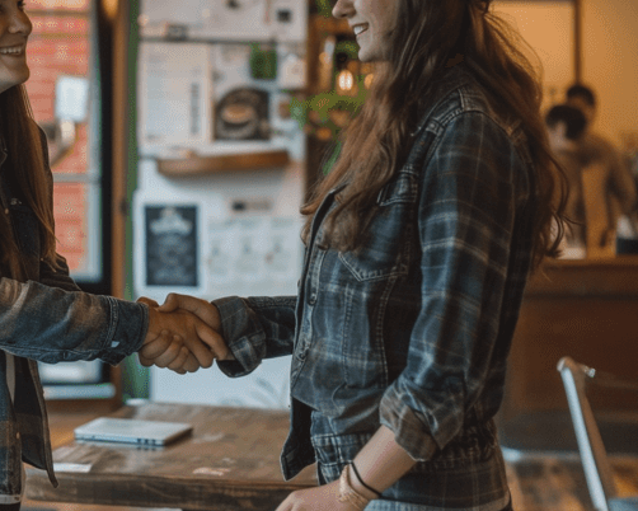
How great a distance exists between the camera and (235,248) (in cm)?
779

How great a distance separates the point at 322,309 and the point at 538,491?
4571 millimetres

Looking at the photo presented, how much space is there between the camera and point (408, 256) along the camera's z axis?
5.80 ft

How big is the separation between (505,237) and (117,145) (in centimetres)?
627

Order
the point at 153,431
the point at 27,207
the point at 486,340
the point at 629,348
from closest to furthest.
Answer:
the point at 486,340, the point at 27,207, the point at 153,431, the point at 629,348

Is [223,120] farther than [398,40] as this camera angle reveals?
Yes

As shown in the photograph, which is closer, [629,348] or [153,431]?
[153,431]

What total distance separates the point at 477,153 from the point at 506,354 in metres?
0.28

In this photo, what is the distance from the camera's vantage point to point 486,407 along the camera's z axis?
6.07 ft

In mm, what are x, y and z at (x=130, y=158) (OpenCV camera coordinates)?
(-1009, -520, 7820)

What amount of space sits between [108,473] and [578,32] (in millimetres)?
8071

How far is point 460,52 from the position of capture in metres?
1.83

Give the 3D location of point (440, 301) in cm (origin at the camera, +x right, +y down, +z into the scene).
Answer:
(14, 5, 170)

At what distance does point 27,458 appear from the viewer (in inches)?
85.5

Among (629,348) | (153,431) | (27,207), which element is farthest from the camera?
(629,348)

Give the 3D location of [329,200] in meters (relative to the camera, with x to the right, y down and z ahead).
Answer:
(0.01, -0.07, 1.86)

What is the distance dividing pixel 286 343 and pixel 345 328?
0.60m

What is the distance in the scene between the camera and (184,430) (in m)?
2.81

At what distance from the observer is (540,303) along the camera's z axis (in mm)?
6742

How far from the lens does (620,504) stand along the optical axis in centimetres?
383

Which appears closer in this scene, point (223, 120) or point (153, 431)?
point (153, 431)

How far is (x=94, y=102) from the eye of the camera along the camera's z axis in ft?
25.9

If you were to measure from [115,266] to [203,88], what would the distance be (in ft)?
3.54
